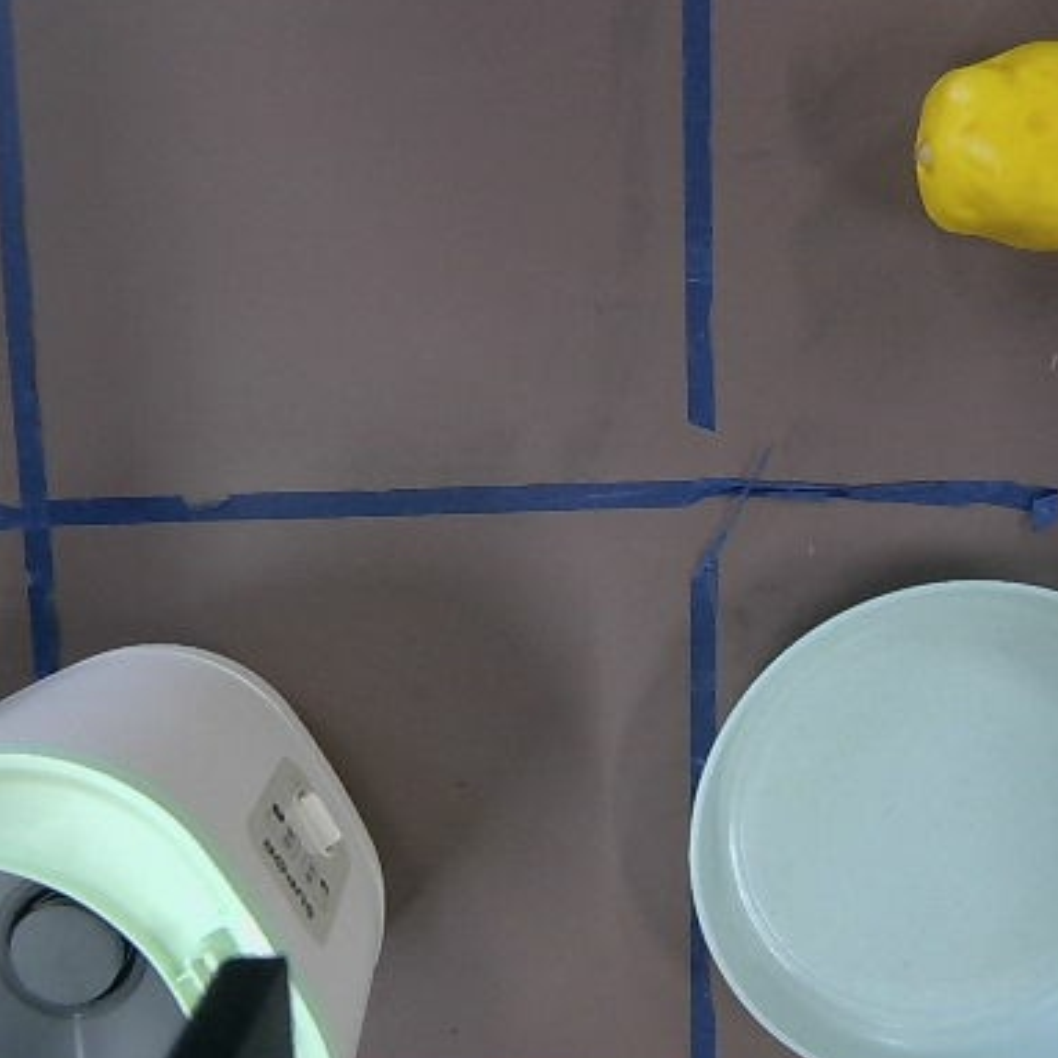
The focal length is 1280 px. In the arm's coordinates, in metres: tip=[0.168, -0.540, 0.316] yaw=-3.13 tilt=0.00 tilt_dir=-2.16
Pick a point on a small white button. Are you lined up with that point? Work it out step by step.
Small white button: pixel (319, 824)
Where the gripper would land: (612, 593)
Error right in the image ≈ -0.098 m
Error up in the image ≈ -0.064 m
Image right, in the arm's axes = (cos(yaw), sin(yaw)) = (cos(-3.13), sin(-3.13)) = (-1.000, -0.012)
Image up, in the arm's axes = (-sin(yaw), cos(yaw)) = (0.012, -1.000)
Move = error right × image right + error up × image up = -0.098 × (-1.000, -0.012) + (-0.064) × (0.012, -1.000) = (0.097, 0.065) m
New position = tip + move = (0.168, -0.540) + (0.097, 0.065) = (0.265, -0.475) m
Length of the move = √(0.097² + 0.065²) = 0.117 m
Lined up (within 0.02 m)? 0.117 ≥ 0.02, so no
